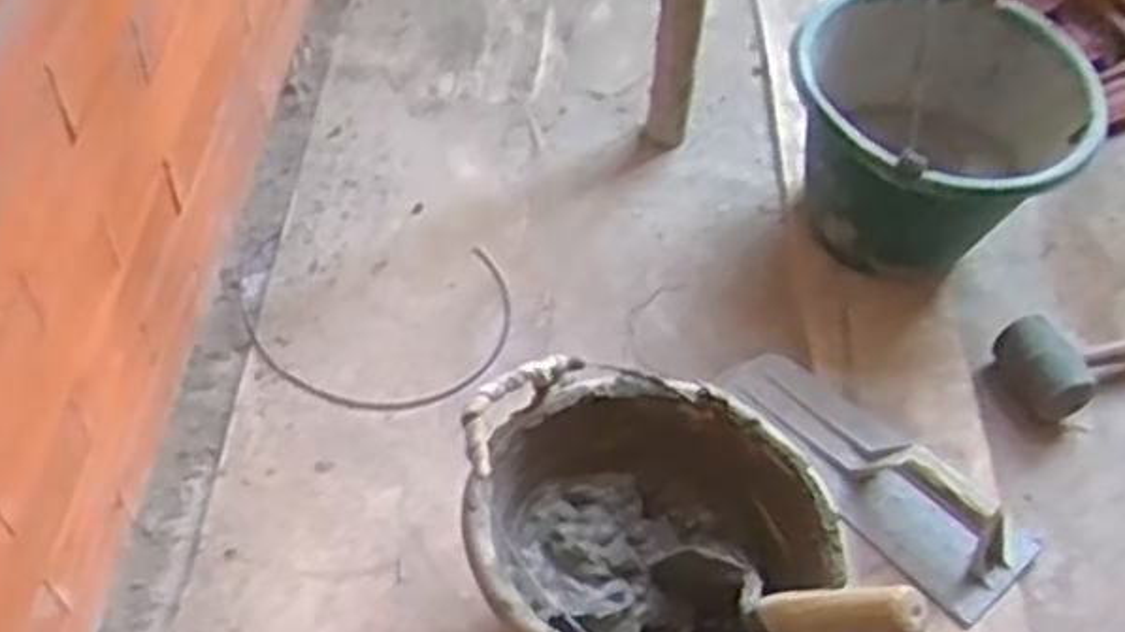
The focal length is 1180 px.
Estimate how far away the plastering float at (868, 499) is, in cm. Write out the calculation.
Edge pixels: (745, 361), (1008, 593)
Actual size ≈ 29.8 cm
Size in the image = √((1008 − 745)² + (593 − 361)²) = 351 px
Distance from the camera = focal length × actual size / size in the image = 1180 × 29.8 / 351 = 100.2 cm
